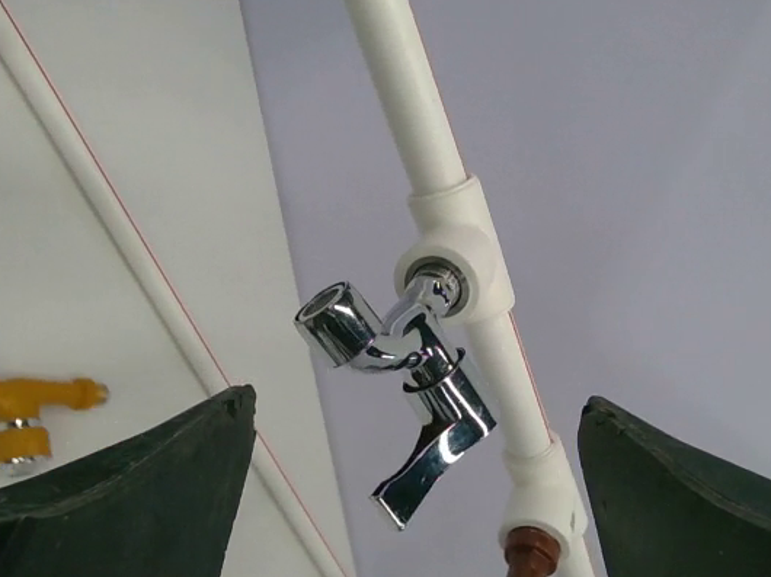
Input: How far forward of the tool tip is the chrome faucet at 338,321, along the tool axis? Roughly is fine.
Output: Looks like 29 millimeters.
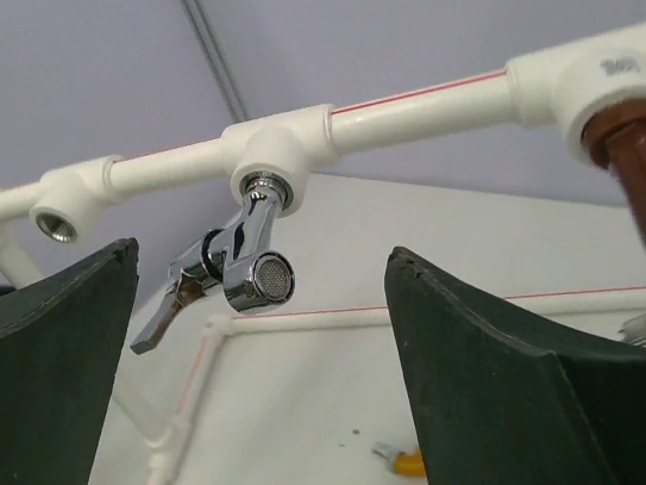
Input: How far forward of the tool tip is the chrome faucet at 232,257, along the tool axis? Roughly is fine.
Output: Looks like 27 millimeters.
